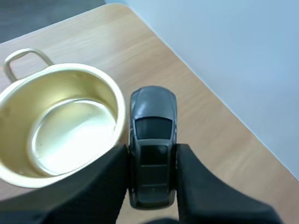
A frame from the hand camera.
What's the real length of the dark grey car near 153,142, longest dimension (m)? It measures roughly 0.066 m.
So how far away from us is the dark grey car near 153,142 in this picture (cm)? The camera is 10.7 cm from the dark grey car near 153,142.
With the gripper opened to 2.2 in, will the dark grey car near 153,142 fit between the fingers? yes
